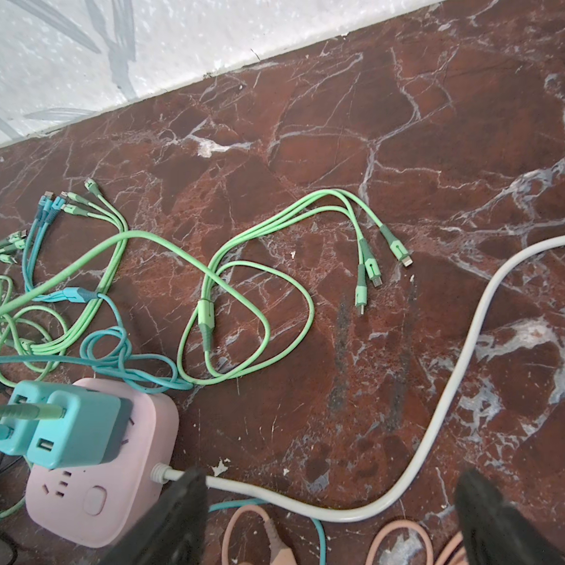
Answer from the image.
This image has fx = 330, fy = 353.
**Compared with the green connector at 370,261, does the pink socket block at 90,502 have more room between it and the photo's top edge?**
yes

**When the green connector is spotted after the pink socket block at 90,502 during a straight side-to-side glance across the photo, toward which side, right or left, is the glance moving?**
right

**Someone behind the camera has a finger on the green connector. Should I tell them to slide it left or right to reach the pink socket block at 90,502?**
left

